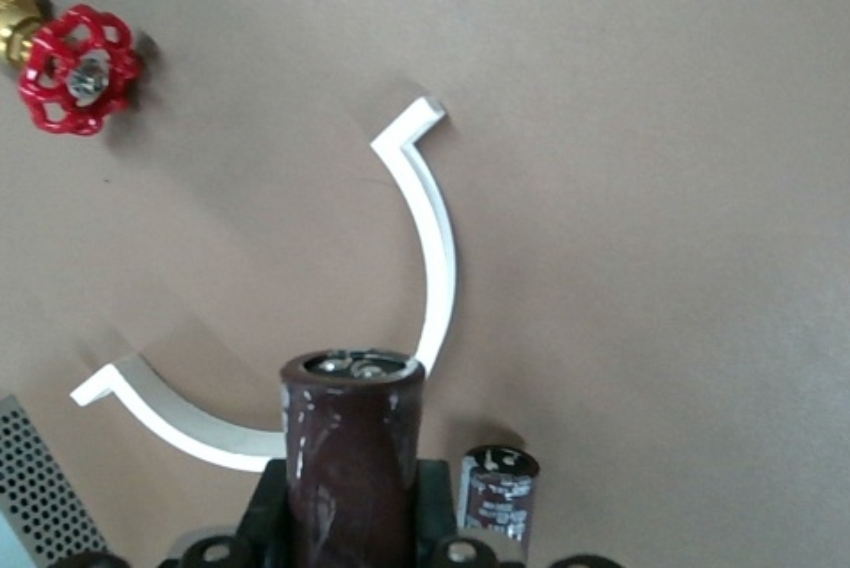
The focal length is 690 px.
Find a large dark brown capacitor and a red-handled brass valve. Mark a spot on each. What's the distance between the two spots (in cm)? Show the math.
Large dark brown capacitor: pixel (352, 511), depth ≈ 13.4 cm
Red-handled brass valve: pixel (64, 61), depth ≈ 24.7 cm
Offset in the image plane ≈ 16.4 cm
Depth offset = 24.7 - 13.4 = 11.3 cm
Total distance = sqrt(offset in the image plane^2 + depth offset^2) = sqrt(16.4^2 + 11.3^2) = 19.9 cm
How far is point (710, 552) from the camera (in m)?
0.280
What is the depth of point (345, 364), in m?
0.149
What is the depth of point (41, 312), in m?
0.320
